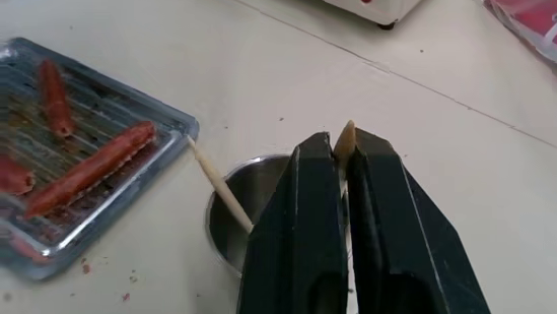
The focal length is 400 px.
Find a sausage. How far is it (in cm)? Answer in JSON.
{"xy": [88, 172], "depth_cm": 25.5}
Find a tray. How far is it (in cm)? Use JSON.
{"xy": [39, 247], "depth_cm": 22.8}
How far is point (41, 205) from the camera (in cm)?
23.6
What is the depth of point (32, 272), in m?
0.22
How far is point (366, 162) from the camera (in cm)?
7.8
